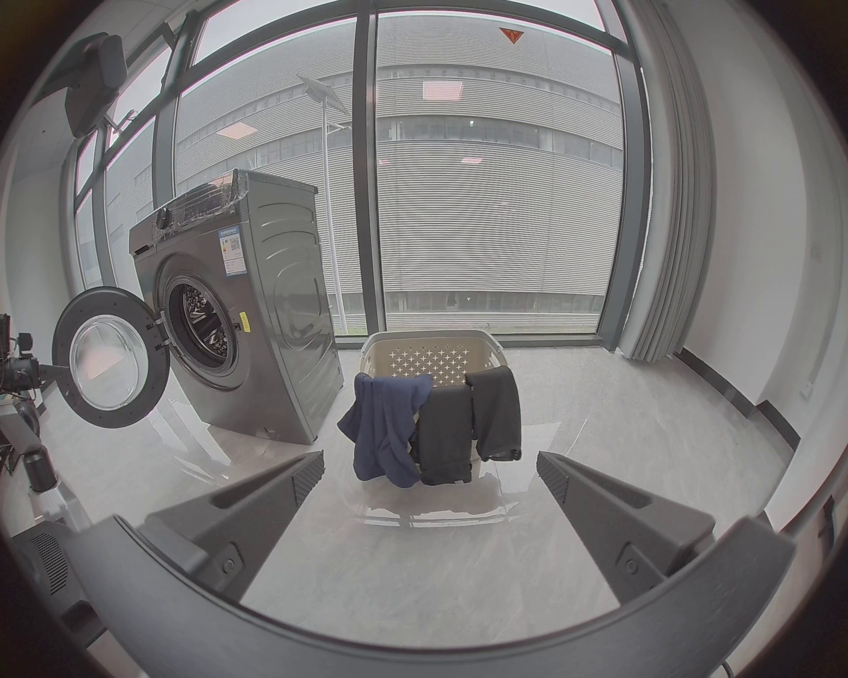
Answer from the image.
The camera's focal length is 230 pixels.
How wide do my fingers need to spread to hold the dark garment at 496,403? It measures about 108 mm.
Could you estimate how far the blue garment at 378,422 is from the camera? I'd say 503 mm.
